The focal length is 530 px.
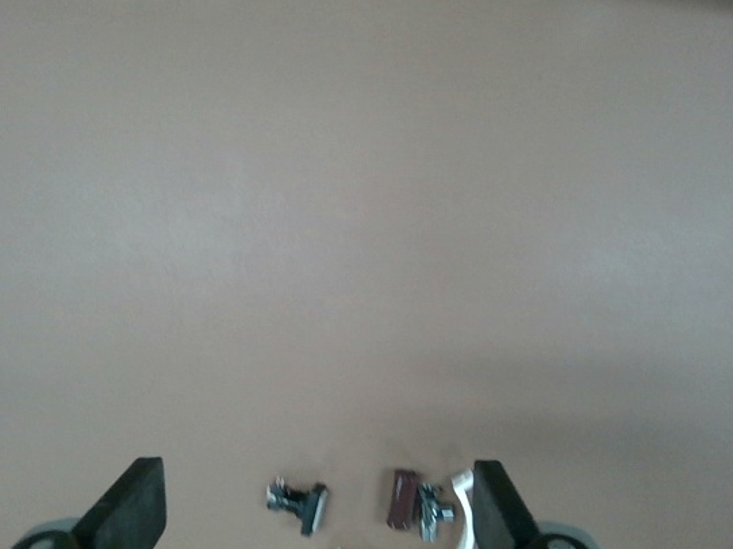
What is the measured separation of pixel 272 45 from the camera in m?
0.605

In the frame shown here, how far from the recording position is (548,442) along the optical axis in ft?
1.962

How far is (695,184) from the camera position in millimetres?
609

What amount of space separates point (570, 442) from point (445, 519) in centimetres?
16.7

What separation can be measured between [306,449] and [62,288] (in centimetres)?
33.8

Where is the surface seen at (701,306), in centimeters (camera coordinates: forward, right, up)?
(60.5, 38.3, -3.7)

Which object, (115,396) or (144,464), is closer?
(144,464)

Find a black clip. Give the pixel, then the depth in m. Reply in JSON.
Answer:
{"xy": [298, 502], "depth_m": 0.575}

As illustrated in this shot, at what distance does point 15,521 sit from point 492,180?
0.681 meters

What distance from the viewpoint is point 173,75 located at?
0.603 m

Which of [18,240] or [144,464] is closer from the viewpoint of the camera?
[144,464]

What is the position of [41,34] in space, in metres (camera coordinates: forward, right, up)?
(0.602, -0.378, 0.279)

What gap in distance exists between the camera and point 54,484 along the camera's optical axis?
589 mm

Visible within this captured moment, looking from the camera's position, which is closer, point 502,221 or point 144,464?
point 144,464

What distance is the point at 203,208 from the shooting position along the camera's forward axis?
0.599 meters

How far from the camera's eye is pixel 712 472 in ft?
1.970

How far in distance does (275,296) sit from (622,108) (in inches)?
17.79

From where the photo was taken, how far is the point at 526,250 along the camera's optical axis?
1.981 ft
